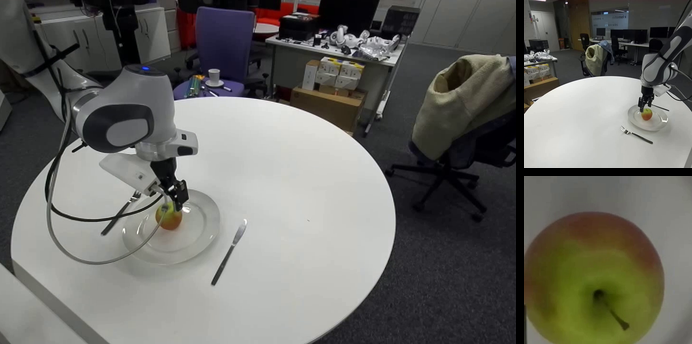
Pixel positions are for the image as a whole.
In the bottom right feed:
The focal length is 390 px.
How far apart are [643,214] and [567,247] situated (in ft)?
0.252

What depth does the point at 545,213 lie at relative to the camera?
0.216 meters

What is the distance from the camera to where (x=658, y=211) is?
0.745 ft

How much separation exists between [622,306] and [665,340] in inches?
3.59

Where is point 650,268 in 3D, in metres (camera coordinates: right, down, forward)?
(0.018, 0.004, 0.171)

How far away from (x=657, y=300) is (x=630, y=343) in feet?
0.074

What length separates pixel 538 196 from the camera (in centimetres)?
21.3

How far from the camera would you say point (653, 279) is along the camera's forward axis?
0.561ft

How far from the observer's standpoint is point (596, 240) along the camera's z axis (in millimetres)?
162

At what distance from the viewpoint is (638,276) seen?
166mm

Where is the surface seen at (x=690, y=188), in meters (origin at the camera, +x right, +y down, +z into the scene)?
(0.044, -0.039, 0.226)

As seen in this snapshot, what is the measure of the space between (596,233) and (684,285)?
9.5 cm

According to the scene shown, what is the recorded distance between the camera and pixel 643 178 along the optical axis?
0.725ft

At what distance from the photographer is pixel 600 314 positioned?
16.5cm
